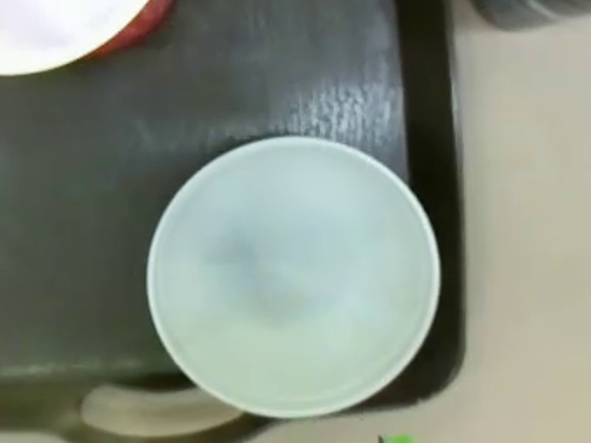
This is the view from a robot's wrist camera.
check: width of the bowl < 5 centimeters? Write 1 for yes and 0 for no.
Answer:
0
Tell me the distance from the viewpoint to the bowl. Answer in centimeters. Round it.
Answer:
29 centimeters
